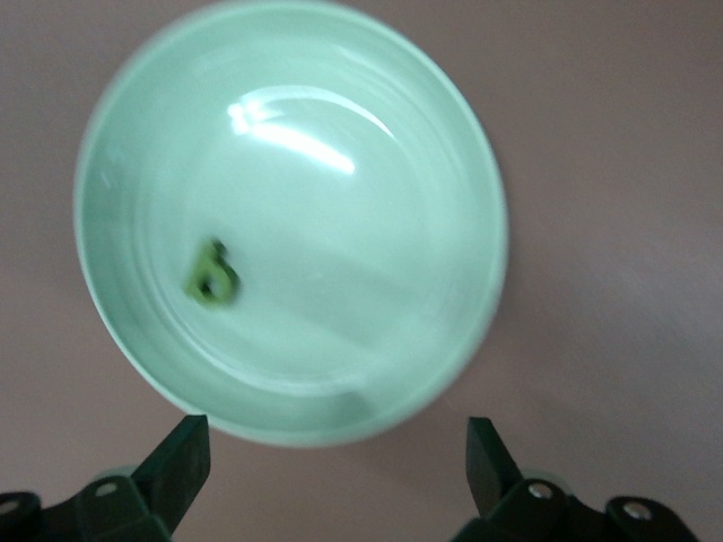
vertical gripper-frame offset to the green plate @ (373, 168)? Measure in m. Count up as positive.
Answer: +0.109
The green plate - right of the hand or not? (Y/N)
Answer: Y
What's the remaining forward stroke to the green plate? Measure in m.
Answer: 0.052
